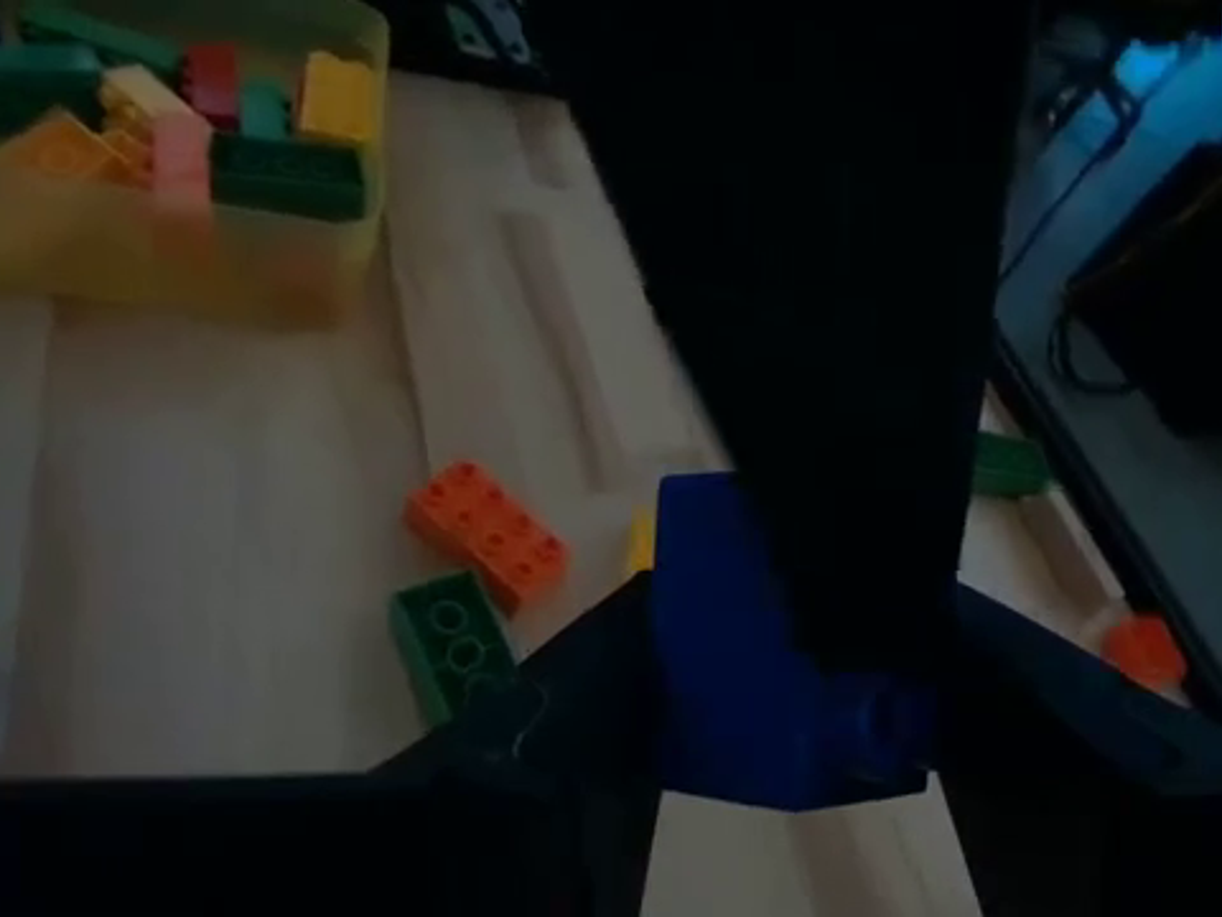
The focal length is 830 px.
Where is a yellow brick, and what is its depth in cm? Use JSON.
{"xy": [337, 87], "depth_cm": 41.9}
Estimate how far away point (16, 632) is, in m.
0.268
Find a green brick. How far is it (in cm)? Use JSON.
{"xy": [444, 625], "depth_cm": 31.0}
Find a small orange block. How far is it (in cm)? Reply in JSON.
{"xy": [467, 518], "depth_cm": 33.4}
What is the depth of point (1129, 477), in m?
2.126
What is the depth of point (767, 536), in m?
0.075
